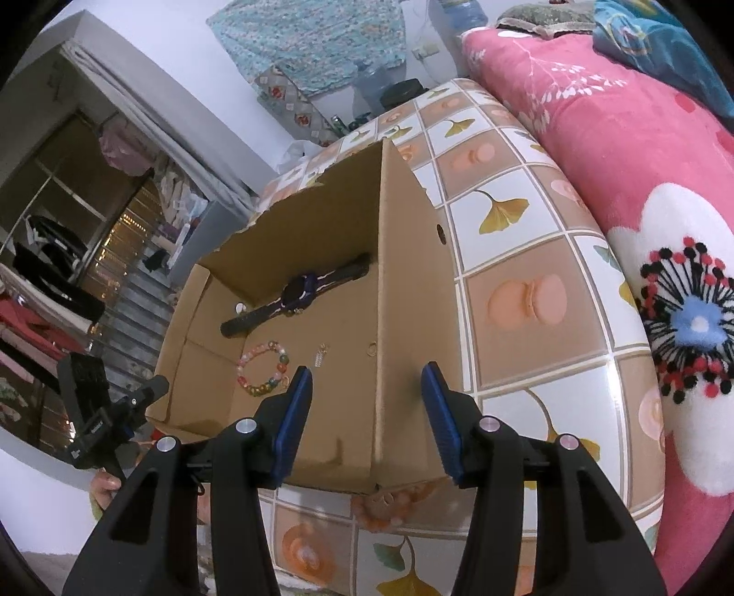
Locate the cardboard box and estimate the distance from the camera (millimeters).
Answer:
(403,274), 139 millimeters

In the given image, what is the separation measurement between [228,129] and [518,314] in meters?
1.89

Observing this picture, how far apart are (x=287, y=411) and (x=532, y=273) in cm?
18.3

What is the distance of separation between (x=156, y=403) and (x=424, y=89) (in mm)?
1880

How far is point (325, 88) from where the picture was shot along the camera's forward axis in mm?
1579

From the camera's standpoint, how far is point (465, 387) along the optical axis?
184 millimetres

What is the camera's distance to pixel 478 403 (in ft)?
0.56

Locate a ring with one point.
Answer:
(371,348)

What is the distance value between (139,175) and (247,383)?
2.71 metres

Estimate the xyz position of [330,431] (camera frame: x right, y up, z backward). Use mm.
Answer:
(-29, -111, -227)

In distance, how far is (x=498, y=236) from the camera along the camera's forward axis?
0.21 metres

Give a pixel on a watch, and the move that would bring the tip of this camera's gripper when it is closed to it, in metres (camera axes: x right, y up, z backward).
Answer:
(298, 293), offset (-0.077, 0.049, -0.195)

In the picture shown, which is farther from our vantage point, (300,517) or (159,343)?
(159,343)

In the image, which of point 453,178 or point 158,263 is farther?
point 158,263

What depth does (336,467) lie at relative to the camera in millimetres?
204

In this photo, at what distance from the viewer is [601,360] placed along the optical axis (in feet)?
0.40

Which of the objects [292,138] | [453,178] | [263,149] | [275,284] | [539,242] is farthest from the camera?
[292,138]

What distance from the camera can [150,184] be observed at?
1958mm

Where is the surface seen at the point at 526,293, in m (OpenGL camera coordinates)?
(0.115, 0.007, -0.177)

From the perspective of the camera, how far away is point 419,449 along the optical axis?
11.2 cm
